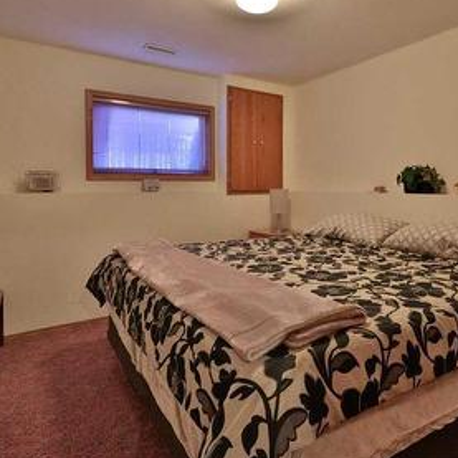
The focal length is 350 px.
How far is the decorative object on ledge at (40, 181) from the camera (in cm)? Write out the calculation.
Edges: (23, 181), (57, 181)
Physical size ≈ 28.9 cm
Apparent size = 57 - 23 = 34 px
Depth = focal length × physical size / apparent size = 350 × 28.9 / 34 = 297.5 cm
